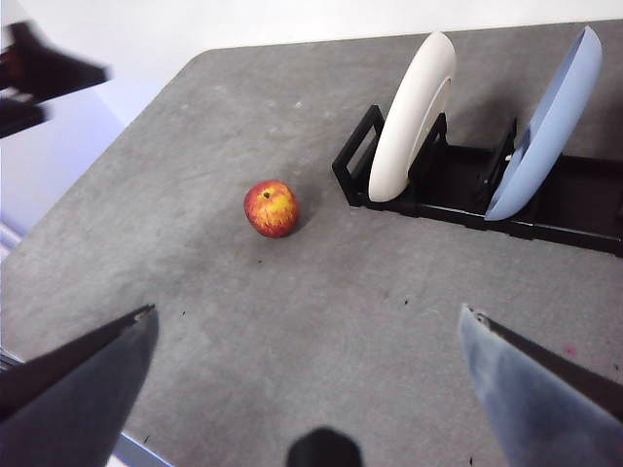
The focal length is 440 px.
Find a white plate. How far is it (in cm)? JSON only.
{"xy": [414, 117], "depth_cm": 42.3}
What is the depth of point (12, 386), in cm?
8.0
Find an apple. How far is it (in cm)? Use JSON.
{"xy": [271, 206], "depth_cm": 56.6}
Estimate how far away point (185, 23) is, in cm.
106.1
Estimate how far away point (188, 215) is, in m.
0.71
